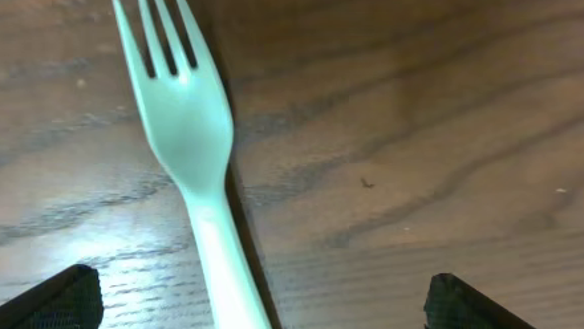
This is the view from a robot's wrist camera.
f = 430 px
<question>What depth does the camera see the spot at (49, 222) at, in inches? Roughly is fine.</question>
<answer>About 5 in.</answer>
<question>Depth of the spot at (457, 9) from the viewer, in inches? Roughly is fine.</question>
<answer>Somewhere near 5 in.</answer>
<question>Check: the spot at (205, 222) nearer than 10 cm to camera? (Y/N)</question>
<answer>N</answer>
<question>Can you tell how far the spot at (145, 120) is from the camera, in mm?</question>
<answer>124 mm, roughly.</answer>
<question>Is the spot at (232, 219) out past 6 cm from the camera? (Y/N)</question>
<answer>Y</answer>
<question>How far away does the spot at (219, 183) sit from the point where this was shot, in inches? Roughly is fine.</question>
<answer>Roughly 5 in from the viewpoint.</answer>
